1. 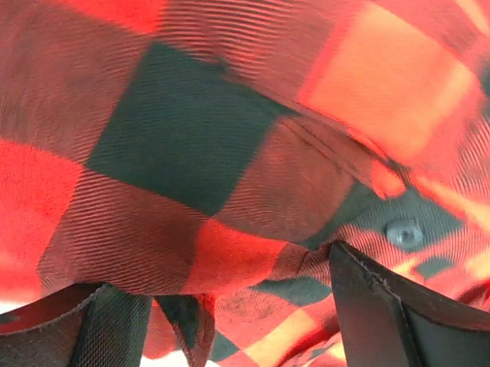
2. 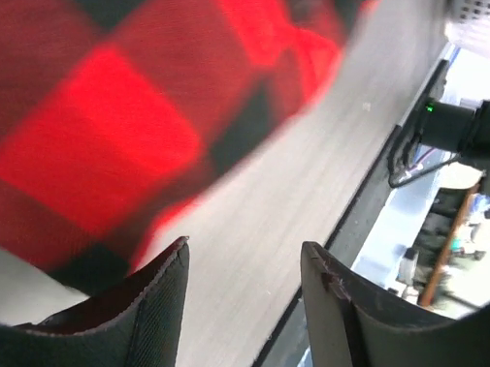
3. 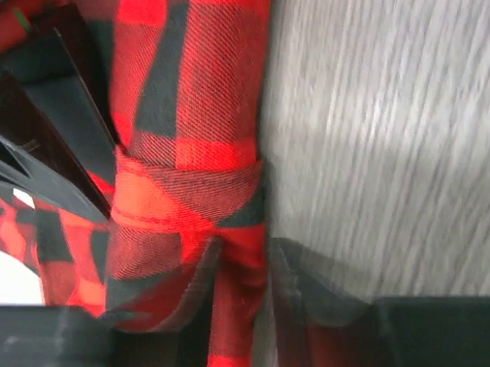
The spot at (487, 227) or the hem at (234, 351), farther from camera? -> hem at (234, 351)
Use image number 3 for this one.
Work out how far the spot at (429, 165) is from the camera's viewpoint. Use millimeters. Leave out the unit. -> 108
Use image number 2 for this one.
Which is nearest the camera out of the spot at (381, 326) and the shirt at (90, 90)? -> spot at (381, 326)
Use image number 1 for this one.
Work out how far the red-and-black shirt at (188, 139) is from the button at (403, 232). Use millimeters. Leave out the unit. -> 81
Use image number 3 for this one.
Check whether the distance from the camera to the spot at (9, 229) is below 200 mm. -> No
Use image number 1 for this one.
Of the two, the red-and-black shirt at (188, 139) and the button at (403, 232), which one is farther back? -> button
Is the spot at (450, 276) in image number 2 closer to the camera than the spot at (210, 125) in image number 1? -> No
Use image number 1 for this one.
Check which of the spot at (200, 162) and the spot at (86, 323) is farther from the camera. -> spot at (200, 162)
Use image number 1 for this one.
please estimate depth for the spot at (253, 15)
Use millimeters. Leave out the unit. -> 89
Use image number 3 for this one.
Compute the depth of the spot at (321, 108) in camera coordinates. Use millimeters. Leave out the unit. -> 128
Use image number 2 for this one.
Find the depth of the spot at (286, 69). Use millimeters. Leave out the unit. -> 148
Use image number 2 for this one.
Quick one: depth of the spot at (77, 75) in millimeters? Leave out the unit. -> 94
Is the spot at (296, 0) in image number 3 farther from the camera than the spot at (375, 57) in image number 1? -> Yes
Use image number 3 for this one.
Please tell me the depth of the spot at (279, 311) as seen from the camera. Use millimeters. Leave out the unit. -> 107
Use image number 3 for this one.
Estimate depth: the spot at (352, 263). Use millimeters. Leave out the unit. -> 130
